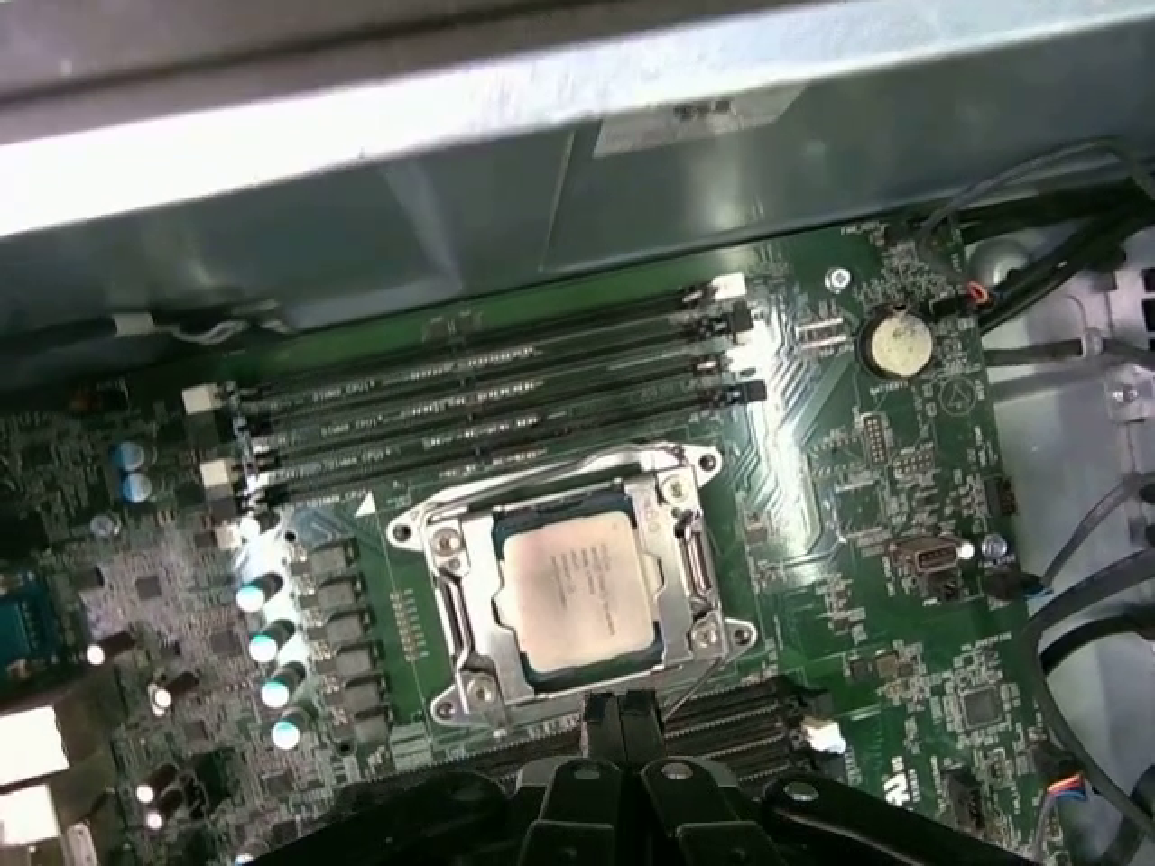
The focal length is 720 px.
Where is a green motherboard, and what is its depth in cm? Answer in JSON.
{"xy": [791, 356], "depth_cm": 22.4}
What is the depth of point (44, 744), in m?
0.180
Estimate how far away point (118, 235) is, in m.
0.112
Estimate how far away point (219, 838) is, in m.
0.214
